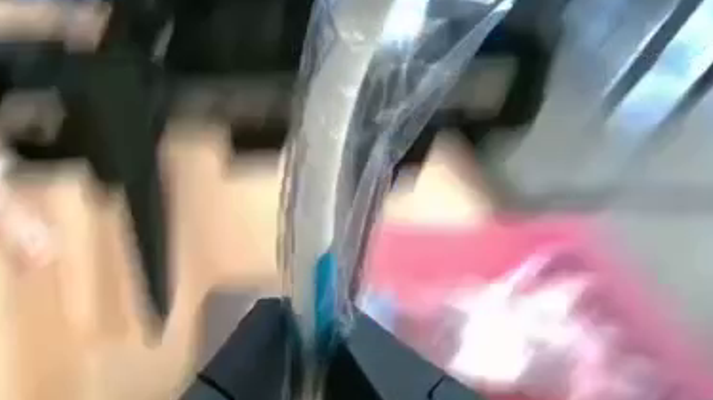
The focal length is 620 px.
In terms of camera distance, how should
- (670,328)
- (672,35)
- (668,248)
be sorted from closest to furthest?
1. (670,328)
2. (668,248)
3. (672,35)

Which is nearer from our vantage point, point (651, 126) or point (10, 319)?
point (10, 319)

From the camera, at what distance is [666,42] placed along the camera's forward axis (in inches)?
128.66

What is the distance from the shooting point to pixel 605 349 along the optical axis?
545 millimetres

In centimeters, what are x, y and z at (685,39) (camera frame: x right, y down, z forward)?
(161.8, -80.0, 342.0)

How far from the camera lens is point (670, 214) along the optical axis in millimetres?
2681

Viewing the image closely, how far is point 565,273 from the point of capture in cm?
59.8

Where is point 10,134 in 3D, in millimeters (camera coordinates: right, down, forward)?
(-117, -23, 196)

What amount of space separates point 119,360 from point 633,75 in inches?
135.50

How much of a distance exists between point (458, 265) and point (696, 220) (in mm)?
2502

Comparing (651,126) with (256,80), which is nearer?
(256,80)

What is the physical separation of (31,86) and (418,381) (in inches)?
6.23

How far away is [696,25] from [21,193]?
11.823 ft

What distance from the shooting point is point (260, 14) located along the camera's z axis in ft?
0.622

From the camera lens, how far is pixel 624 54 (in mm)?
3438

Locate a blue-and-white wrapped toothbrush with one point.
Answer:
[361,115]

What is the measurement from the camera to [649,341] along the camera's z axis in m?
0.545

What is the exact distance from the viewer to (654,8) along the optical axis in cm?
330.0
